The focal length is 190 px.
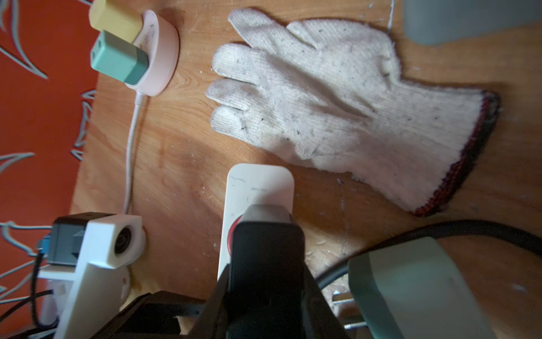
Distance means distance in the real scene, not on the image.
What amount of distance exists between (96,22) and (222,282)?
0.324m

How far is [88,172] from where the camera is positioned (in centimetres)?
41.1

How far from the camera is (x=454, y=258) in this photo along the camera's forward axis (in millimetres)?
100

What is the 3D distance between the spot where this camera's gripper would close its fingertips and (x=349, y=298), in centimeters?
6.8

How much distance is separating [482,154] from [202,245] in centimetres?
22.3

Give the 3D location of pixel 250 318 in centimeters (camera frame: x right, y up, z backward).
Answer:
(-0.5, -5.2, -7.0)

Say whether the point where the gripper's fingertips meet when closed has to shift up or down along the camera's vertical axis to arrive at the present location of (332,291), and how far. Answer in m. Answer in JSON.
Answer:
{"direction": "down", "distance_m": 0.029}

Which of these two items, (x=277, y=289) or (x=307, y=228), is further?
(x=307, y=228)

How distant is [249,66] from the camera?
17.0cm

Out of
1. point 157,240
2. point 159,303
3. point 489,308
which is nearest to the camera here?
point 489,308

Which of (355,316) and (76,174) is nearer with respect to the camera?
(355,316)

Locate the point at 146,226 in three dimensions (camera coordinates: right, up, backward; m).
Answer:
(-0.168, -0.079, -0.267)

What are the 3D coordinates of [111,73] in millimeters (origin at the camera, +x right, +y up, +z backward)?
(-188, 105, -232)

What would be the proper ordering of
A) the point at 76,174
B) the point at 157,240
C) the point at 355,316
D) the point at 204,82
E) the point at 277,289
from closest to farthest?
the point at 277,289, the point at 355,316, the point at 204,82, the point at 157,240, the point at 76,174

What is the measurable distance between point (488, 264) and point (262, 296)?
0.371ft

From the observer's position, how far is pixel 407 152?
0.106 m

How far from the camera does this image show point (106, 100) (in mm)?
388

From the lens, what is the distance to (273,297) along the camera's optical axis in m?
0.070

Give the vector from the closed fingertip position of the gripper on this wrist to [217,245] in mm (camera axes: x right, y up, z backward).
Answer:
(-49, -24, -96)

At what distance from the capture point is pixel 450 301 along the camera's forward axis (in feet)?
0.256

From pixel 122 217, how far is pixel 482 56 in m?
0.246

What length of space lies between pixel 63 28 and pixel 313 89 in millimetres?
590

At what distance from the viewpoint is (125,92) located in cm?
34.2

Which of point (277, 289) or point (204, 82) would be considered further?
point (204, 82)

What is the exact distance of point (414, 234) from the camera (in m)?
0.104

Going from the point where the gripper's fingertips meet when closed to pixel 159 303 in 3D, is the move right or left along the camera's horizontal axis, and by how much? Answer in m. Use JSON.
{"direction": "left", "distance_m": 0.089}

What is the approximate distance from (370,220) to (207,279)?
0.164 m
